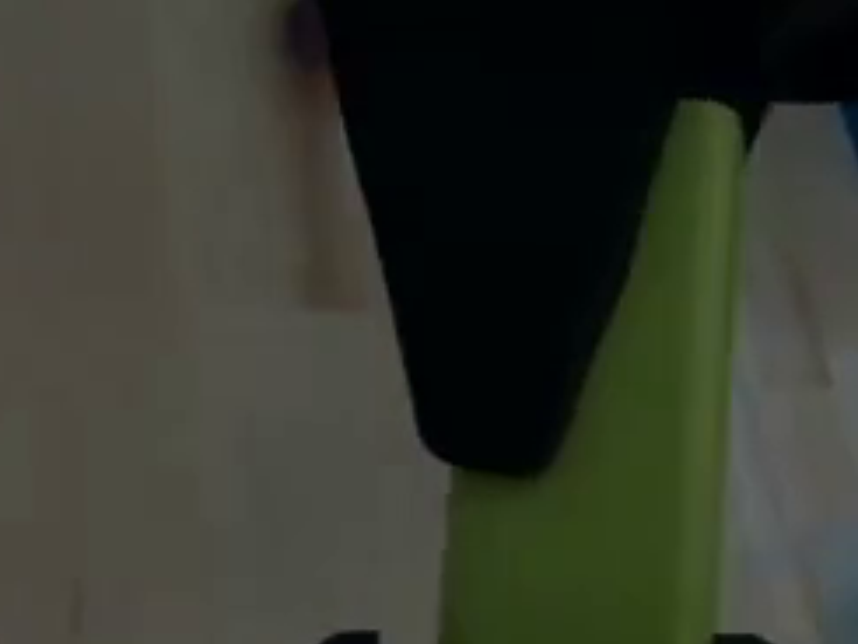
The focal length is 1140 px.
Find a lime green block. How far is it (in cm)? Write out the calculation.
Pixel: (583, 544)
Opposite edges: (449, 519), (718, 536)
Span in pixels = √((718 − 449)² + (536 − 519)²) = 270 px
Physical span ≈ 2.2 cm
Depth = focal length × physical span / span in pixels = 1140 × 2.2 / 270 = 9.3 cm
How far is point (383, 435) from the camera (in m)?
0.244
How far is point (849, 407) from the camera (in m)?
0.317
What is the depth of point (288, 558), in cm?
22.3
